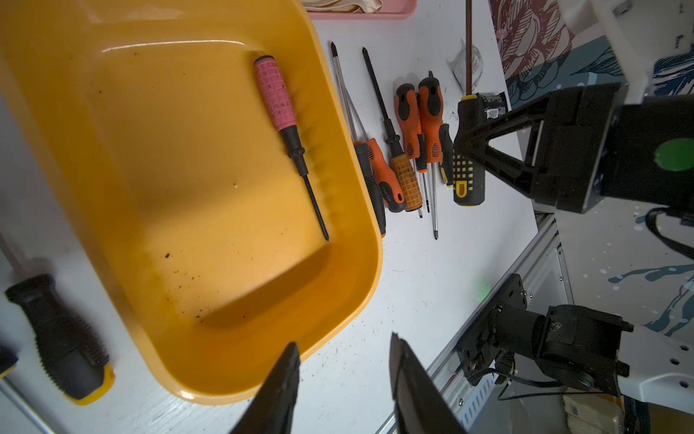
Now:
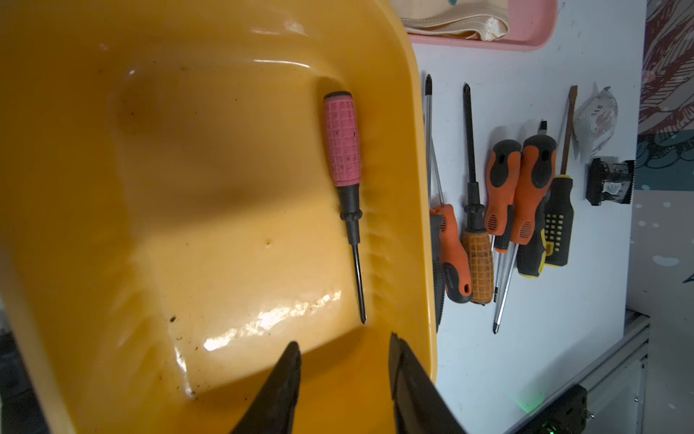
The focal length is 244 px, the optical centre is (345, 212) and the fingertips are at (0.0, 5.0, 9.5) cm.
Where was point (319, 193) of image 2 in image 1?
[268, 141]
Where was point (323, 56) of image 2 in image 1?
[244, 31]
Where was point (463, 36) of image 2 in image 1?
[351, 11]
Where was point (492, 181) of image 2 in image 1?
[400, 117]
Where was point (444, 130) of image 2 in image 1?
[355, 84]
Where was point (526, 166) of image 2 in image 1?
[423, 101]
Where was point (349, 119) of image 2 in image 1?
[276, 75]
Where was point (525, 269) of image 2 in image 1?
[443, 182]
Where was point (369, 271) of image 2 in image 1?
[322, 197]
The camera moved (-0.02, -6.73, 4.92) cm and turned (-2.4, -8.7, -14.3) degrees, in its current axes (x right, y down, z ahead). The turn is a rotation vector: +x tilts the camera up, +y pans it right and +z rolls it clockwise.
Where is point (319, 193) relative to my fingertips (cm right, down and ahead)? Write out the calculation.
Same point in image 1: (268, 141)
Lens distortion: small
With the camera's turn undone = (268, 141) rotated by (2.4, 8.7, 14.3) degrees = (327, 120)
Parallax in y = 120 − 193 = -73 px
Pixels from centre = 120 − 212 = -92 px
Depth = (focal length × move down − pixels from centre × move ahead) ÷ parallax = (244 × (-6.73) − (-92) × 4.92) ÷ (-73) = (-1642.12 − (-452.64)) ÷ (-73) = -1189.48 ÷ (-73) = 16.3 cm
Right of the camera = (x − centre x) × depth ÷ focal length = (319 − 345) × 16.3 ÷ 244 = -1.7 cm
Down from the camera = (y − centre y) × depth ÷ focal length = (193 − 212) × 16.3 ÷ 244 = -1.3 cm
Offset = (right, down, depth) − fingertips = (-1.7, -1.3, 16.3) − (0.0, 5.0, 9.5) = (-1.7, -6.3, 6.8) cm
Between the fingers? no
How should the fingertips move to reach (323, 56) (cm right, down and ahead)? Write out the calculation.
Same point in image 1: (244, 31)
Lens distortion: small, but non-square pixels can throw off triangulation
Estimated depth ≈ 15.5 cm
Right of the camera ≈ -1.4 cm
Down from the camera ≈ -9.3 cm
Offset = (right, down, depth) − fingertips = (-1.4, -9.3, 15.5) − (0.0, 5.0, 9.5) = (-1.4, -14.3, 6.0) cm
Between the fingers? no
